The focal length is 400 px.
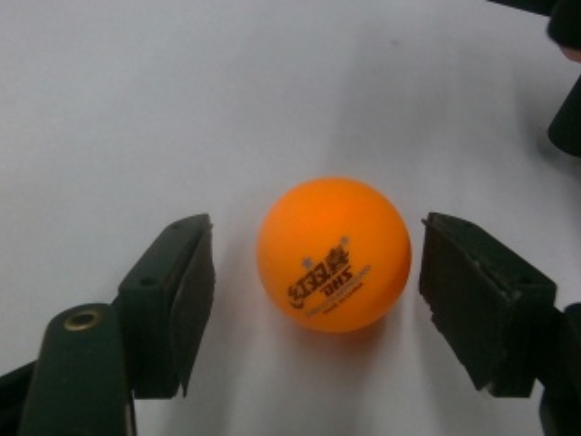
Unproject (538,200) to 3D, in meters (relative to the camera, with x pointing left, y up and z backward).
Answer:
(-0.101, 0.007, -0.163)

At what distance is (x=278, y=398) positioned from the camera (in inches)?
4.06

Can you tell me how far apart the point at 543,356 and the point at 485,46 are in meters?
0.22

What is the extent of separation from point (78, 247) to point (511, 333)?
0.12 meters

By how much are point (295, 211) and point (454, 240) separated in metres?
0.04

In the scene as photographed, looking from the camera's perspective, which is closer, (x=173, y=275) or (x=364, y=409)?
(x=173, y=275)

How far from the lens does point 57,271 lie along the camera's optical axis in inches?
4.51

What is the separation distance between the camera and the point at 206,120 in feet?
0.53

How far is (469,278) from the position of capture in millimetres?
78

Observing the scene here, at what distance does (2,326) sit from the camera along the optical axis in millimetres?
103

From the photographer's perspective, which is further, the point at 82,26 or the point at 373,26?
the point at 373,26

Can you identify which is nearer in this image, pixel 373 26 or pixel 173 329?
pixel 173 329

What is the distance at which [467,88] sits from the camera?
8.05 inches

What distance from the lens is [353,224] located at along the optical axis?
8.8 centimetres

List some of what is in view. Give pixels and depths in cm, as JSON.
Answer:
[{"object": "orange ping-pong ball", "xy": [334, 253], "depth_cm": 8.6}]

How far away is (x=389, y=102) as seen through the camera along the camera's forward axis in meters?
0.19

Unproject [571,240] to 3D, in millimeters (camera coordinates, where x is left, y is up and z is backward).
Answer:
(-108, -9, -153)

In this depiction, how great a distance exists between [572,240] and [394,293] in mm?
103
